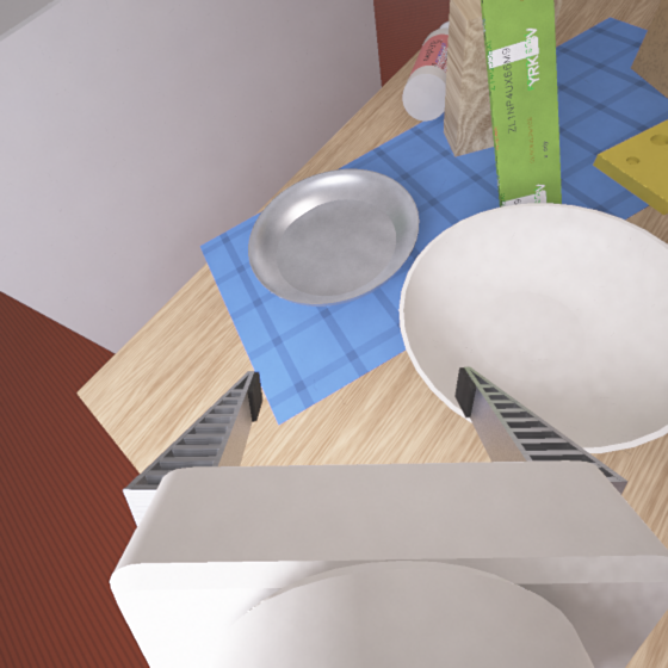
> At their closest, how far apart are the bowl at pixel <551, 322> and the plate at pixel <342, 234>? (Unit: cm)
2.3
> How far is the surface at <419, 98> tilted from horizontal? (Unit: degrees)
90
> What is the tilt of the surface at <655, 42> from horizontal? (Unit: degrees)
90
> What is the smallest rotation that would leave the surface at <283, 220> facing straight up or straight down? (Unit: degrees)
31
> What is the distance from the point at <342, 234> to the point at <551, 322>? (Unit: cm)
20.8
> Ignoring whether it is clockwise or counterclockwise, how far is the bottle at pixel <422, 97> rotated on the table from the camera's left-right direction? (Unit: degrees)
70
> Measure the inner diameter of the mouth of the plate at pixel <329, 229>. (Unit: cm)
16.7
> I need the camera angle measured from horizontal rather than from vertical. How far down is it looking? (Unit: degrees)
60
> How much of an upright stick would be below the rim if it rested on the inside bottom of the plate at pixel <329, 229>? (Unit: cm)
2.1
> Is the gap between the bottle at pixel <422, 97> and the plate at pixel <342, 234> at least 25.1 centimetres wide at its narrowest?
no
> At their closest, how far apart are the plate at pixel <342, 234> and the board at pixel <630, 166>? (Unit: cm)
17.5
